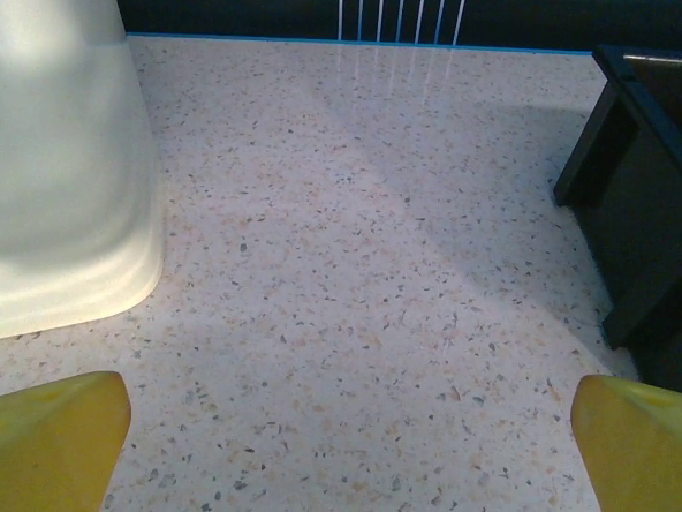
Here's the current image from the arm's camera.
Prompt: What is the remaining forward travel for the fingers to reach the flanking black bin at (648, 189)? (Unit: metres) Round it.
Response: 0.11

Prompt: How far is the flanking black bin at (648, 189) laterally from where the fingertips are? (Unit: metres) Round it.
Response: 0.12 right

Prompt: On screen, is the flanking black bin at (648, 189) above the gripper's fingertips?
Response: yes

